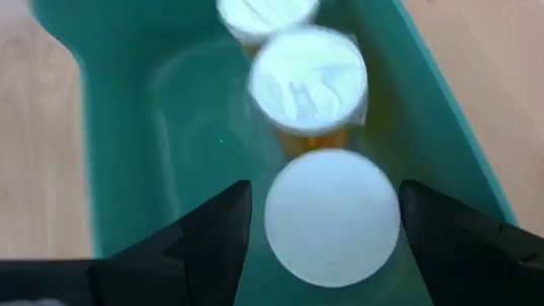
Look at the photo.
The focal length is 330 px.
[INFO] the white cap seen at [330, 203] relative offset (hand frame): right by 0.2 centimeters, down by 0.3 centimeters and back by 0.2 centimeters
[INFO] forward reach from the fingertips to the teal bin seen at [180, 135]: 9.1 centimeters
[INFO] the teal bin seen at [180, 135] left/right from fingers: left by 8.0 centimeters
